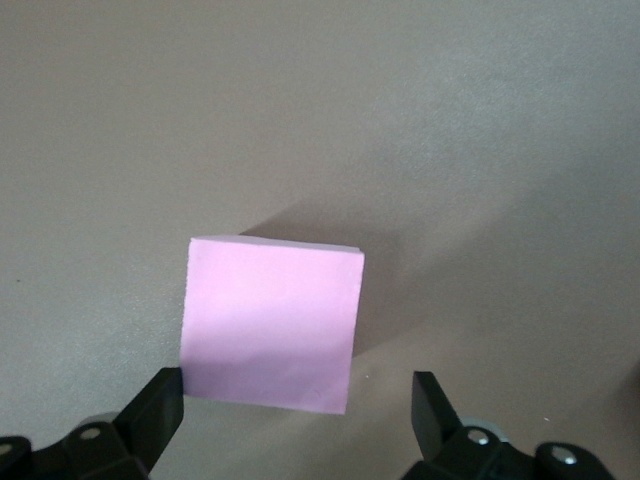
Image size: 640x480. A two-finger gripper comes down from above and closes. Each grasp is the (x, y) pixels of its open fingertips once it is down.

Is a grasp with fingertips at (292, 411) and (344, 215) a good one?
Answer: Yes

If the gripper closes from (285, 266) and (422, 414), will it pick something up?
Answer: No

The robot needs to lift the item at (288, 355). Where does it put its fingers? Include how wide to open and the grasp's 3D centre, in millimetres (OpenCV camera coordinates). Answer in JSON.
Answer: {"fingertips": [[183, 299], [377, 320]], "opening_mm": 85, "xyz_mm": [-19, 29, 169]}

